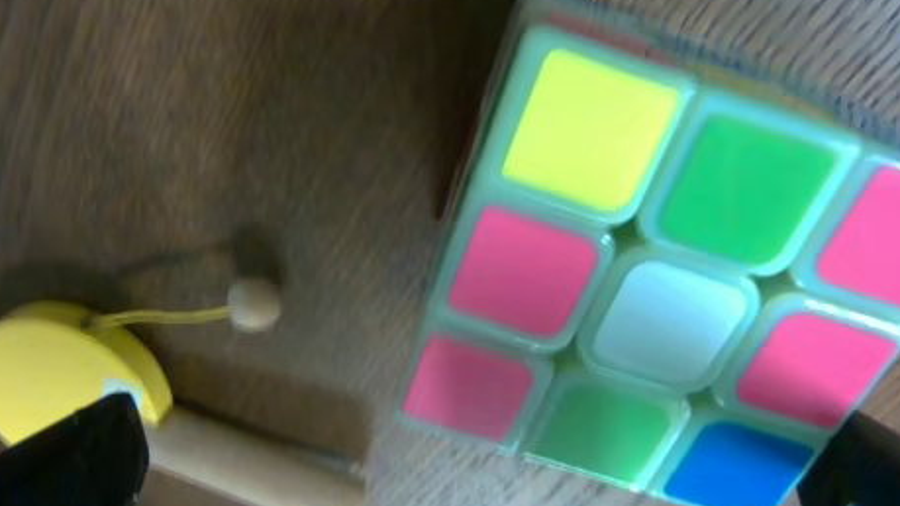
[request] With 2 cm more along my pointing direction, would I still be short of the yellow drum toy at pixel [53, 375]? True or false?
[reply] true
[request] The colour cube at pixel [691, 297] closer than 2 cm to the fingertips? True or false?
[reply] false
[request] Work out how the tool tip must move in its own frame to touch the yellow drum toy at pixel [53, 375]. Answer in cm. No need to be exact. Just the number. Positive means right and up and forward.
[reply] (-10, -3, 5)
